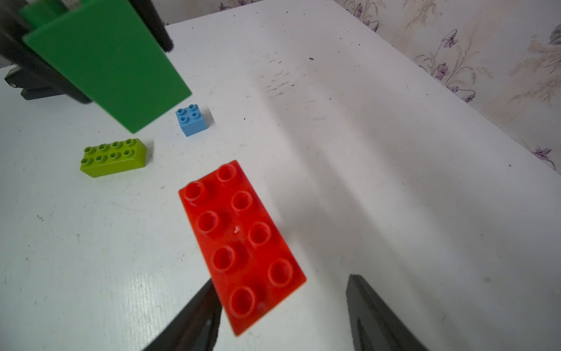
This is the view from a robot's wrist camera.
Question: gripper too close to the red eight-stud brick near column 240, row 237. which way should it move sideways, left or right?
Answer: right

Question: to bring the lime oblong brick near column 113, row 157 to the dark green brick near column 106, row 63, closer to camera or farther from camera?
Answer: closer

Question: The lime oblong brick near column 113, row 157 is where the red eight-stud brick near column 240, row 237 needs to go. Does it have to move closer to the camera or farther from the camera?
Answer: farther

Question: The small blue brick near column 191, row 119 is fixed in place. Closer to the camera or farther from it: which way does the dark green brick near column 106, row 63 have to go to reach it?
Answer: farther

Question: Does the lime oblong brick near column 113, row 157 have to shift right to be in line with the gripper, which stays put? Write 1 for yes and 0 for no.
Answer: 1

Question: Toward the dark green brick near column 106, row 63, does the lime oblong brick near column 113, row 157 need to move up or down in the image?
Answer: up

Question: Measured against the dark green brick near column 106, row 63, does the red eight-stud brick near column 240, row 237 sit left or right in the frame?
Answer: right

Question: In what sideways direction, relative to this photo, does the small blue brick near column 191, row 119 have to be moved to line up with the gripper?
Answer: right

